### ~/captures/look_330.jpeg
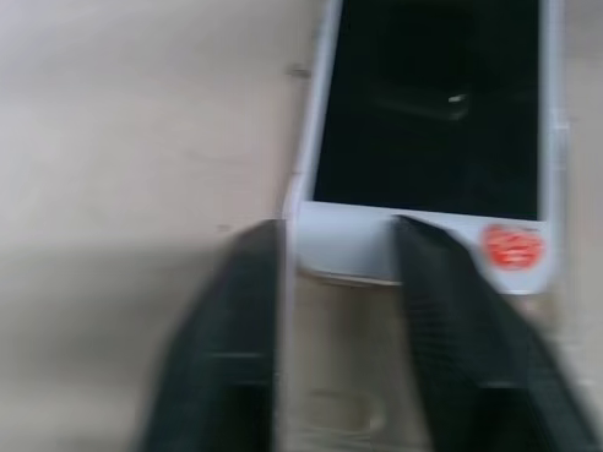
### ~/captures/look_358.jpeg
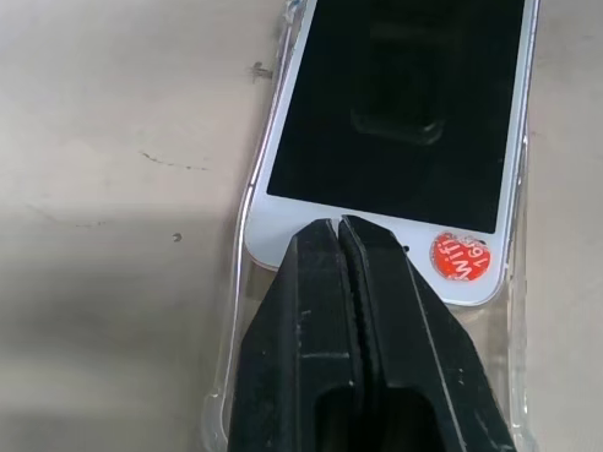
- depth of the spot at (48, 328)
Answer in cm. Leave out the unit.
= 11.6
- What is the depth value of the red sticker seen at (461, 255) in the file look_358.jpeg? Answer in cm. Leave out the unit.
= 10.3
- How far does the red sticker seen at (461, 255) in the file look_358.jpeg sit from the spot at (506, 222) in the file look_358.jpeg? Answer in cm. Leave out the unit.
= 1.3
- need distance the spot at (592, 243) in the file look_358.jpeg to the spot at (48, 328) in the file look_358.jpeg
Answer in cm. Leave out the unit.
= 12.7
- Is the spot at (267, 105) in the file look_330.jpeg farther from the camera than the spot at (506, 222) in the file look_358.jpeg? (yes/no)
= yes
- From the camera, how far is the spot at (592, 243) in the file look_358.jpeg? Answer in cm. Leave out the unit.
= 10.7
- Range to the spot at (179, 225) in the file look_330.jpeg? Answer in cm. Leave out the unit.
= 11.7
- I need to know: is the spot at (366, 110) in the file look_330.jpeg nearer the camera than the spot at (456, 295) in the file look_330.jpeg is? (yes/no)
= no
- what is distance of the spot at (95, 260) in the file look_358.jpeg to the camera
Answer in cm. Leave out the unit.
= 12.1
